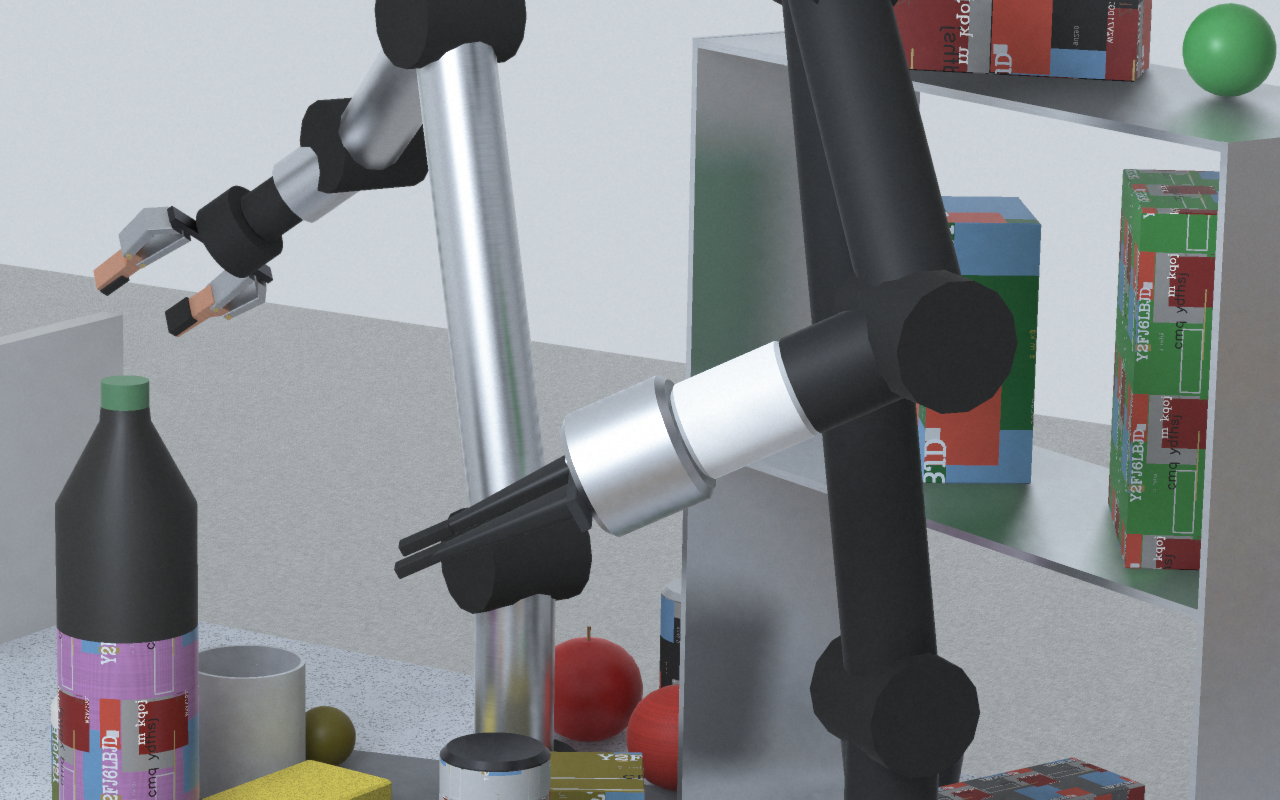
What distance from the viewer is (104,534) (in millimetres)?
2404

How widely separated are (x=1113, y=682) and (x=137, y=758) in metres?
3.370

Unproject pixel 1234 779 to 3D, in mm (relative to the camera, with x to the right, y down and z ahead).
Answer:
(328, 209, 2169)

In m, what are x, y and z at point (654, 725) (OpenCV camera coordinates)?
(0.010, 0.217, 2.619)

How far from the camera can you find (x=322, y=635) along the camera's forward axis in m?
5.816

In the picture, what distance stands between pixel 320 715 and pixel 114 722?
261 millimetres

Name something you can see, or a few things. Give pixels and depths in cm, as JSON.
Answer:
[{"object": "mug", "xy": [249, 714], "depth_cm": 259.4}, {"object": "ball", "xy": [1229, 50], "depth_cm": 221.7}]

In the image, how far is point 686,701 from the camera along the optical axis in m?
2.553

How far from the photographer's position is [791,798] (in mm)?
2620

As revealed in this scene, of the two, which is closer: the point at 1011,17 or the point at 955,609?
the point at 1011,17

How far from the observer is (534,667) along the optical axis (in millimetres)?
2573

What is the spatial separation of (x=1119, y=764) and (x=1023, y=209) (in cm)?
294.3

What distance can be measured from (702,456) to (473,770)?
34.2 cm

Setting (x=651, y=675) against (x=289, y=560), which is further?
(x=289, y=560)

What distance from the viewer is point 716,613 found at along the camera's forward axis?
2.553 m

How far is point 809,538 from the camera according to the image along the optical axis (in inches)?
101.83

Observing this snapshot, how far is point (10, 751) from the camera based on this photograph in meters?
2.709

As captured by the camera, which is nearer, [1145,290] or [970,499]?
[1145,290]
